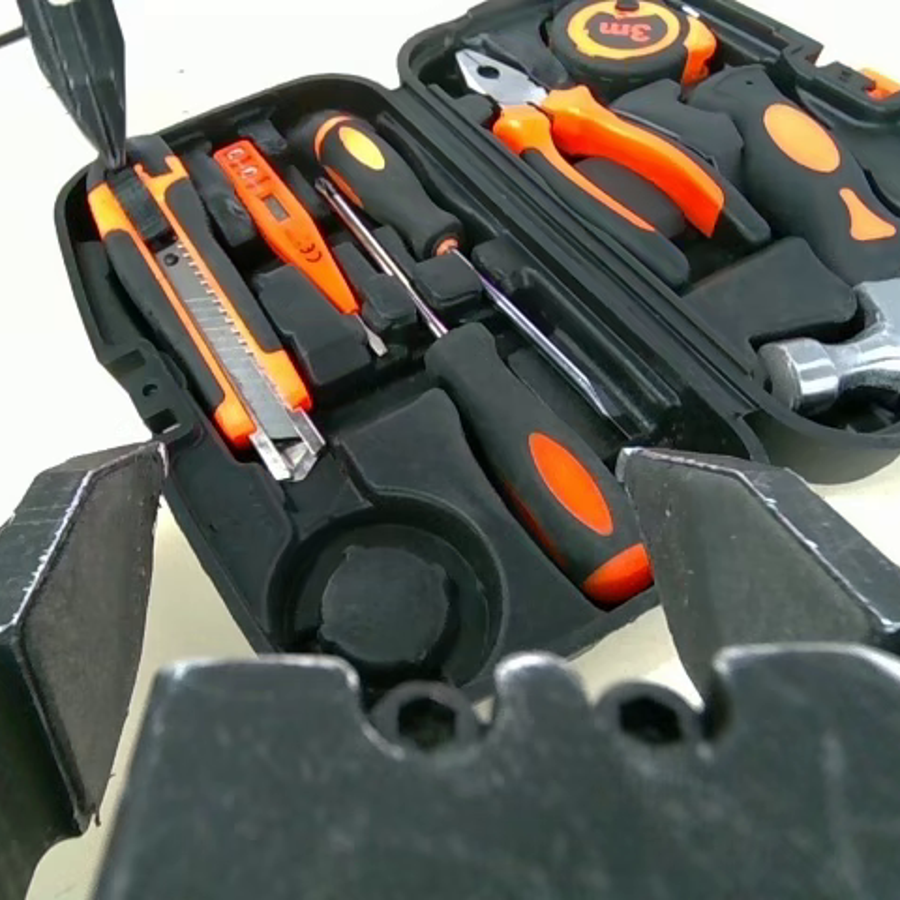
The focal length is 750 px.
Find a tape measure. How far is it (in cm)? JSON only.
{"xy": [619, 45], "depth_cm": 28.5}
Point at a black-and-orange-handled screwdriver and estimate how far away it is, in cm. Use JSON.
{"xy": [807, 182], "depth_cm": 22.9}
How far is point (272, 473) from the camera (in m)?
0.202
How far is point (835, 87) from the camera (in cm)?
25.4
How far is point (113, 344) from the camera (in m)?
0.232
